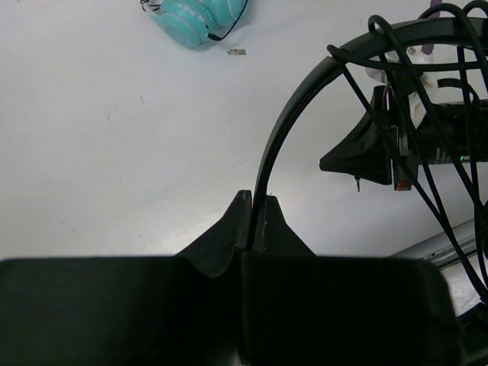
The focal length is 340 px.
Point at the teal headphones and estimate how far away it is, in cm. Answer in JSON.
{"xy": [190, 21], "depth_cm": 49.5}
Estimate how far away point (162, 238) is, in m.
0.51
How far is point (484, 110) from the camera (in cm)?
26.6
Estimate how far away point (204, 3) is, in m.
0.50
